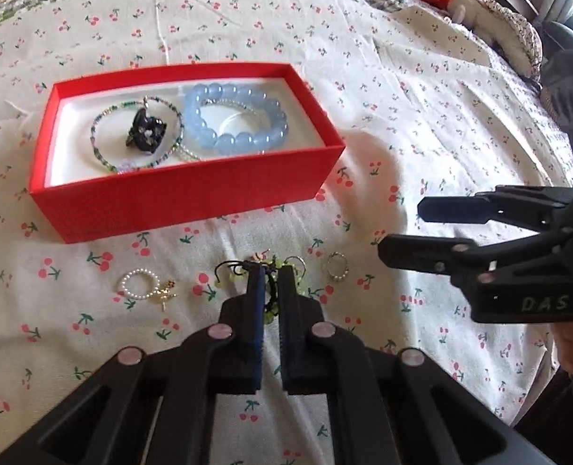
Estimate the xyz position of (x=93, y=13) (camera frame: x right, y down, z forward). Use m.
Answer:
(-0.223, -0.248, 0.207)

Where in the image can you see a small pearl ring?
[139, 283]

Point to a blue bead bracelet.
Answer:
(235, 117)

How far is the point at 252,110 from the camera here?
18.7 cm

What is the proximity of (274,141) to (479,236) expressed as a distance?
0.222 m

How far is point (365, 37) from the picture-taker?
326 millimetres

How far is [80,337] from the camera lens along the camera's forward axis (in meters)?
0.122

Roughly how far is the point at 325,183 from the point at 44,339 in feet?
0.725

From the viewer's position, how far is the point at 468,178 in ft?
0.883

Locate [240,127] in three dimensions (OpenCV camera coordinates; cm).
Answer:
(-3.0, -6.8, 17.8)

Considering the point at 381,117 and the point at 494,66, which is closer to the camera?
the point at 381,117

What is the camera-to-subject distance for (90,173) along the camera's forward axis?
0.427 feet

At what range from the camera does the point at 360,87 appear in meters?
0.296

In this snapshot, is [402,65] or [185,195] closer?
[185,195]

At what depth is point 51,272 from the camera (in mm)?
127

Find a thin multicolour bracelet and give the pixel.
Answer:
(107, 141)

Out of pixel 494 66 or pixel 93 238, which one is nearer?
pixel 93 238

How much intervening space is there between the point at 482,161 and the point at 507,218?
203 millimetres

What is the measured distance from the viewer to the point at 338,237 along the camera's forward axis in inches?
7.99
